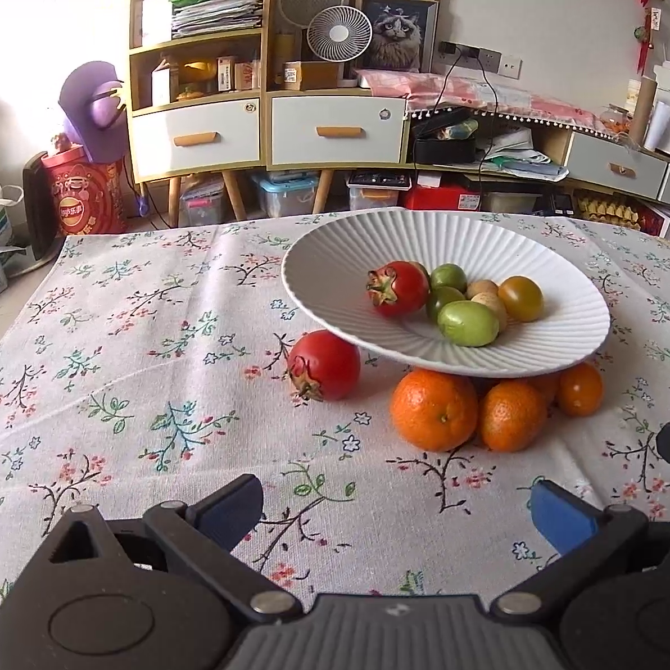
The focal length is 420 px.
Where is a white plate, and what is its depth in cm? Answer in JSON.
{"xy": [330, 280], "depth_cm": 26.0}
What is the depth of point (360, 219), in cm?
31.2
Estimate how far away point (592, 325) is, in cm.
23.6
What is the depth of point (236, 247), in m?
0.34
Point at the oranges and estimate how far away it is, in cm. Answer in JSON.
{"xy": [435, 407], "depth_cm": 18.8}
